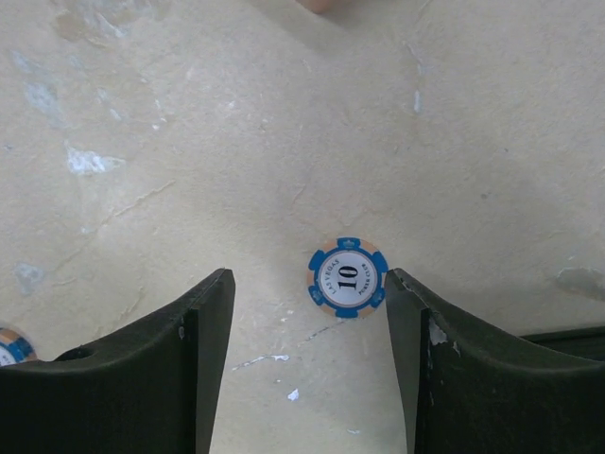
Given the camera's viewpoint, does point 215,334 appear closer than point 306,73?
Yes

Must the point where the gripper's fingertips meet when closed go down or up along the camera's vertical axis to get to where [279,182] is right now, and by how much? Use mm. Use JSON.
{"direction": "up", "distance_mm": 39}

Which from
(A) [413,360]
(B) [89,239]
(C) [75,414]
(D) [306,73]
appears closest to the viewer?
(C) [75,414]

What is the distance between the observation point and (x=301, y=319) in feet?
0.670

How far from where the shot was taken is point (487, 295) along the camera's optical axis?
0.635 ft

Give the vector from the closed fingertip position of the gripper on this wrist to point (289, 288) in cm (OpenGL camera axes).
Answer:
(-0.9, -1.2, -5.3)

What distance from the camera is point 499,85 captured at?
18.0cm

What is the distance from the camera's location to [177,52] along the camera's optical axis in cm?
19.2

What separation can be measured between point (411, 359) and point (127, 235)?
15.5 centimetres

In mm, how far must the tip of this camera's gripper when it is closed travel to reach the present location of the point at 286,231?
53

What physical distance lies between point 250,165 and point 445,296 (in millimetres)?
113

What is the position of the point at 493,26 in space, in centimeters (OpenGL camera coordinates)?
(8.4, 8.7, -17.7)

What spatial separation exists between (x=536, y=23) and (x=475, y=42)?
0.027 metres

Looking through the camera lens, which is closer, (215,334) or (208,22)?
(215,334)

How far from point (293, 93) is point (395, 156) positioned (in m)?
0.055

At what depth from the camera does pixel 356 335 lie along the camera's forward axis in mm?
203

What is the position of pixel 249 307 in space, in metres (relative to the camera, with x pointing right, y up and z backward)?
(-0.027, -0.041, -0.206)

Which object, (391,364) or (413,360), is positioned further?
(391,364)

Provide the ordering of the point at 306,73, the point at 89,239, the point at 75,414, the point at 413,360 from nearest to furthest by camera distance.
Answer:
the point at 75,414 < the point at 413,360 < the point at 306,73 < the point at 89,239

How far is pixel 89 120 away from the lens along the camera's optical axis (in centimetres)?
20.0

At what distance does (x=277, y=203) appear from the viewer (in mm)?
197

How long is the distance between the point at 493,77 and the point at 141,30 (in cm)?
16.2

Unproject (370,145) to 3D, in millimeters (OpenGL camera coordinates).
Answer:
(31, 38, -189)

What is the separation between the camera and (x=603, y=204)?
0.600ft

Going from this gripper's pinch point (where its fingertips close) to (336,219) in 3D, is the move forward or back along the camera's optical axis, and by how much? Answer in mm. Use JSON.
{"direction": "forward", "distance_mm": 46}

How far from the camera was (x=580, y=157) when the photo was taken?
181mm

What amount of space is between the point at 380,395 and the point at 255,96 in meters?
0.159
